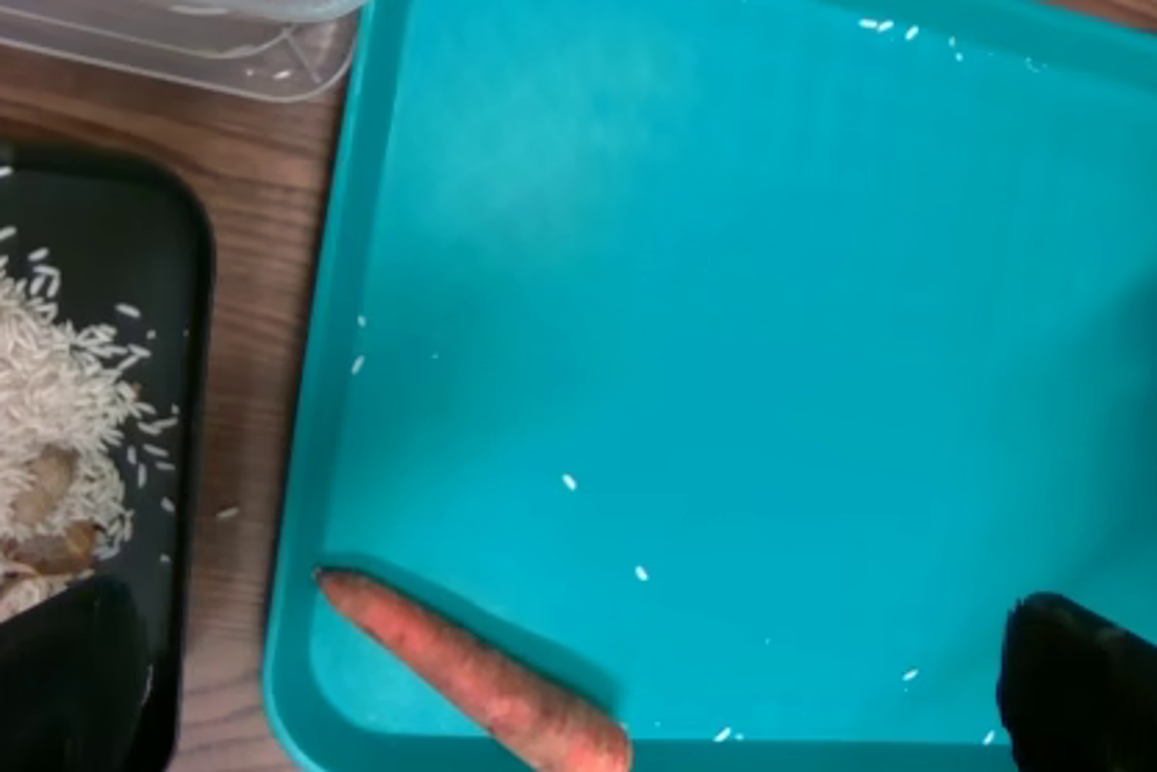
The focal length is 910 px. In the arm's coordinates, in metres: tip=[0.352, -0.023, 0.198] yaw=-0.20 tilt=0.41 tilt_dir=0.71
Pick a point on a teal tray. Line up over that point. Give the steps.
Teal tray: pixel (817, 248)
Going straight down, the gripper lands at: (414, 327)
Error right in the picture ≈ 0.142 m
Error up in the picture ≈ 0.025 m
Picture right, in the arm's axes = (cos(yaw), sin(yaw)) = (cos(-0.20), sin(-0.20)) = (0.980, -0.199)
Picture up, in the arm's axes = (-sin(yaw), cos(yaw)) = (0.199, 0.980)
Move = error right * picture right + error up * picture up = 0.142 * (0.980, -0.199) + 0.025 * (0.199, 0.980) = (0.144, -0.004) m
Target = tip + move = (0.352, -0.023) + (0.144, -0.004) = (0.496, -0.027) m
Length of the move = sqrt(0.144^2 + (-0.004)^2) = 0.144 m
Lined up before moving (within 0.02 m)? 0.144 >= 0.02, so no
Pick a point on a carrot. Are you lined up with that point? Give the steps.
Carrot: pixel (559, 734)
Going straight down, the gripper lands at: (414, 327)
Error right in the picture ≈ 0.043 m
Error up in the picture ≈ -0.134 m
Picture right, in the arm's axes = (cos(yaw), sin(yaw)) = (cos(-0.20), sin(-0.20)) = (0.980, -0.199)
Picture up, in the arm's axes = (-sin(yaw), cos(yaw)) = (0.199, 0.980)
Move = error right * picture right + error up * picture up = 0.043 * (0.980, -0.199) + (-0.134) * (0.199, 0.980) = (0.015, -0.140) m
Target = tip + move = (0.352, -0.023) + (0.015, -0.140) = (0.367, -0.163) m
Length of the move = sqrt(0.015^2 + (-0.140)^2) = 0.141 m
Lined up (within 0.02 m)? 0.141 >= 0.02, so no
